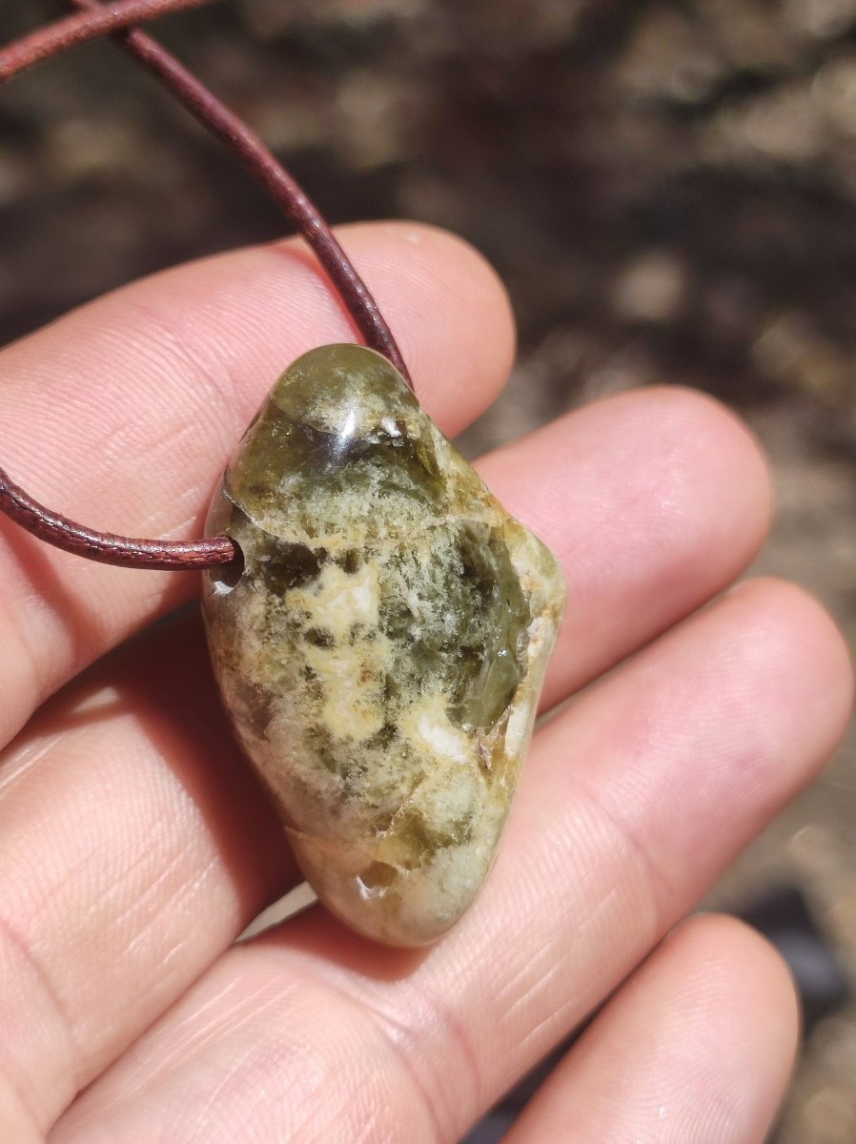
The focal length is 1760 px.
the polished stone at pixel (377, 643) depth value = 125 millimeters
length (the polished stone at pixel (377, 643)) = 43 millimeters
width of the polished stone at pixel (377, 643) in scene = 25 millimeters
